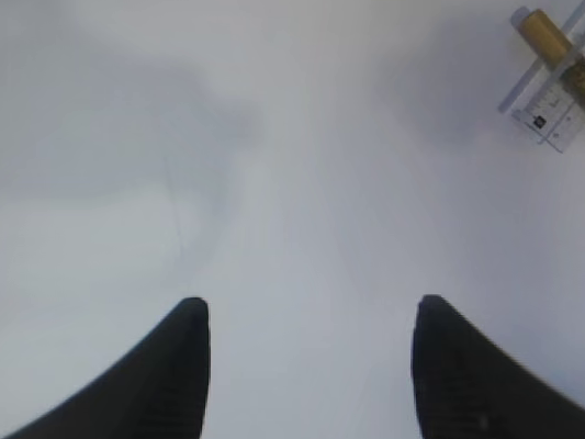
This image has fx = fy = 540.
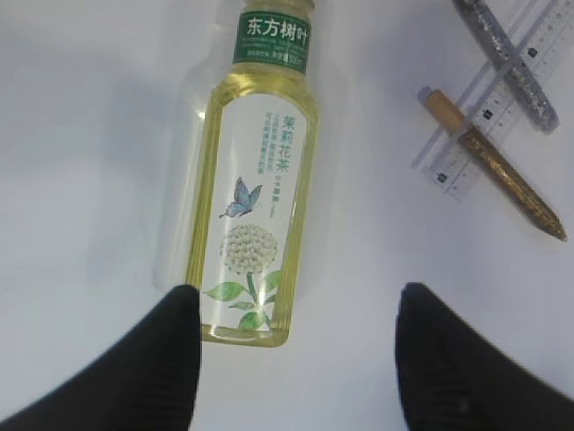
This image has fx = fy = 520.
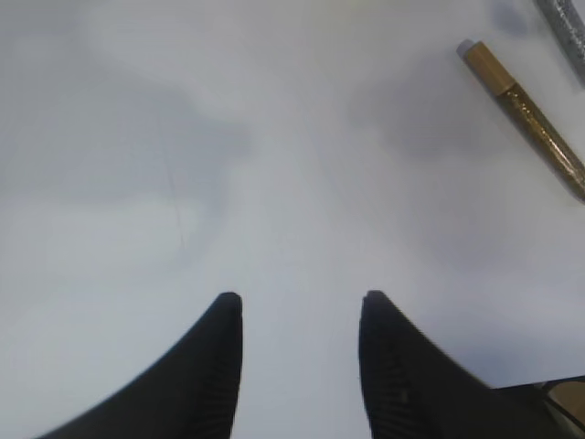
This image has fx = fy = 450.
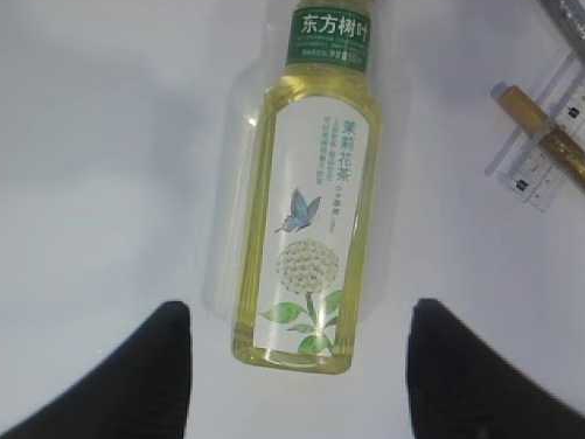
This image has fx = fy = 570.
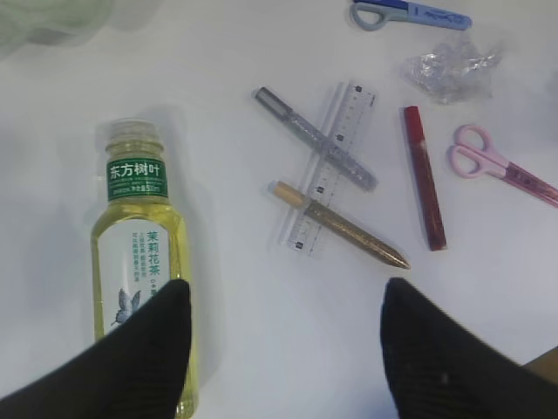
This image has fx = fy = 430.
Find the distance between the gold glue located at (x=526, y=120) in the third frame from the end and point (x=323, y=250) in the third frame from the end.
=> About 13.8 cm.
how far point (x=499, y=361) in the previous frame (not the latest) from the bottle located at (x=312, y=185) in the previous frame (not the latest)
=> About 17.2 cm.
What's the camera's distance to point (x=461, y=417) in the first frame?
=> About 9.2 cm.
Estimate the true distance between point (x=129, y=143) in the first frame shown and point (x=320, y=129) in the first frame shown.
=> About 9.4 cm.
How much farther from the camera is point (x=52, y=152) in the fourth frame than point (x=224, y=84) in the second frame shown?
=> 4.2 cm.
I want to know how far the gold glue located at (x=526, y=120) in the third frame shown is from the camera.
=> About 25.9 cm.
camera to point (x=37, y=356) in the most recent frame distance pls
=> About 30.8 cm.
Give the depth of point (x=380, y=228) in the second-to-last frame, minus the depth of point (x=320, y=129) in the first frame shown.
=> 5.7 cm.
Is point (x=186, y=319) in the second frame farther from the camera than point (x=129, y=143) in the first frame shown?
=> No.
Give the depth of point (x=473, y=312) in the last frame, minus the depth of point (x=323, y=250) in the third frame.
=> 10.8 cm.
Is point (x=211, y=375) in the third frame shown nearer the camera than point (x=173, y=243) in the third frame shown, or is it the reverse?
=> Point (x=211, y=375) in the third frame shown.
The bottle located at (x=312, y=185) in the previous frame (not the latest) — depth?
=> About 26.2 cm.
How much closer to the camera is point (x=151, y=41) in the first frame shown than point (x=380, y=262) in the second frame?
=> 7.8 cm.
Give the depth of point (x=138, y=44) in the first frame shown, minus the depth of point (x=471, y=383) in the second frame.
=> 18.0 cm.
